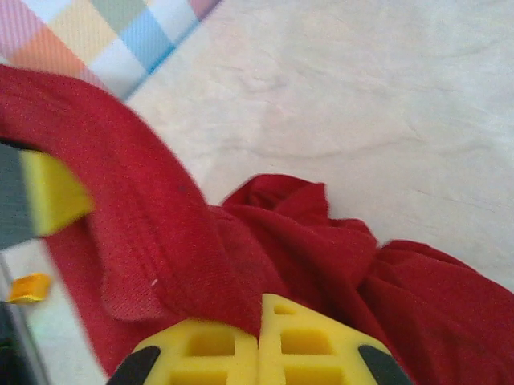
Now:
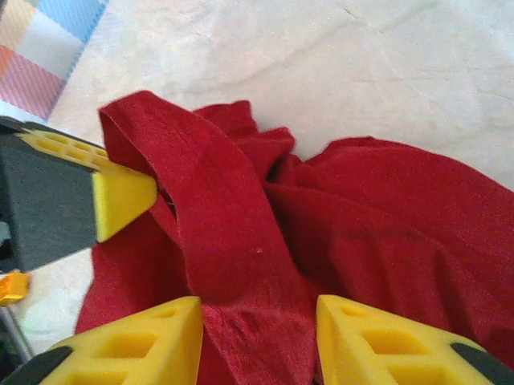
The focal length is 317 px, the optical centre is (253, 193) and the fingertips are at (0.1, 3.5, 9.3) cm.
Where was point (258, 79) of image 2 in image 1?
[323, 161]
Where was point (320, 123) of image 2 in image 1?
[377, 216]
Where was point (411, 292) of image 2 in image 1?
out of view
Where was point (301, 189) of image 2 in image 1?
[386, 283]
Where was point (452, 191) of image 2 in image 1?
[506, 317]
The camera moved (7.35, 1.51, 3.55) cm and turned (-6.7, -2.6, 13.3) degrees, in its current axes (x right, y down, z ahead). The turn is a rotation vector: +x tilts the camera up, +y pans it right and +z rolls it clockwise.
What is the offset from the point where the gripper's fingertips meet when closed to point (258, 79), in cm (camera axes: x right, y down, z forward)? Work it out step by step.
Match in image 1: (323, 161)
Lens distortion: small
Corrected for the turn = (323, 161) rotated by (6.7, 2.6, -13.3) degrees = (326, 105)
Parallax in x = 326 - 258 = 68 px
Pixels from centre = 326 - 253 = 73 px
Depth = (focal length · move right - pixels from centre · move ahead) / parallax = (317 · 7.35 - 73 · 3.55) / 68 = (2329.95 - 259.15) / 68 = 2070.8 / 68 = 30.5 cm
Right of the camera = (x - centre x) · depth / focal length = (258 - 253) · 30.5 / 317 = 0.5 cm
Down from the camera = (y - centre y) · depth / focal length = (79 - 193) · 30.5 / 317 = -11.0 cm
Offset = (right, down, depth) - fingertips = (0.5, -11.0, 30.5) - (0.1, 3.5, 9.3) = (0.4, -14.5, 21.2) cm
If I closed now, would that point be between the fingertips? no
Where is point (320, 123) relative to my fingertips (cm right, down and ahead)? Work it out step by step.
Match in image 1: (377, 216)
Lens distortion: small
Corrected for the turn = (377, 216) rotated by (6.7, 2.6, -13.3) degrees = (392, 148)
Parallax in x = 392 - 320 = 72 px
Pixels from centre = 392 - 253 = 139 px
Depth = (focal length · move right - pixels from centre · move ahead) / parallax = (317 · 7.35 - 139 · 3.55) / 72 = (2329.95 - 493.45) / 72 = 1836.5 / 72 = 25.5 cm
Right of the camera = (x - centre x) · depth / focal length = (320 - 253) · 25.5 / 317 = 5.4 cm
Down from the camera = (y - centre y) · depth / focal length = (123 - 193) · 25.5 / 317 = -5.6 cm
Offset = (right, down, depth) - fingertips = (5.4, -5.6, 25.5) - (0.1, 3.5, 9.3) = (5.3, -9.1, 16.2) cm
If I closed now, would that point be between the fingertips? no
